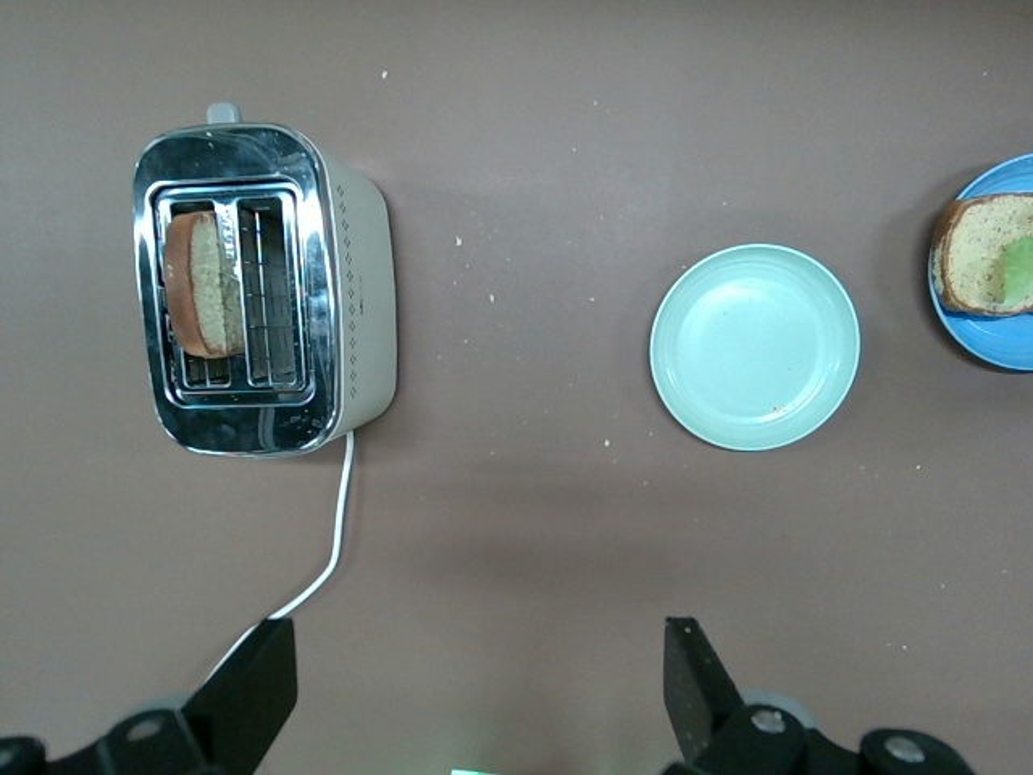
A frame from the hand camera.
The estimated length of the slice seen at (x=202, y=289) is 10.0 centimeters.
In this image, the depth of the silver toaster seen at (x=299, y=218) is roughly 45.2 centimeters.
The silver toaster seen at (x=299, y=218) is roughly 21.1 centimeters across.
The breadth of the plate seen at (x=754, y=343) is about 19.6 centimeters.
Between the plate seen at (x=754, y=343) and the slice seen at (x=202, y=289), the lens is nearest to the slice.
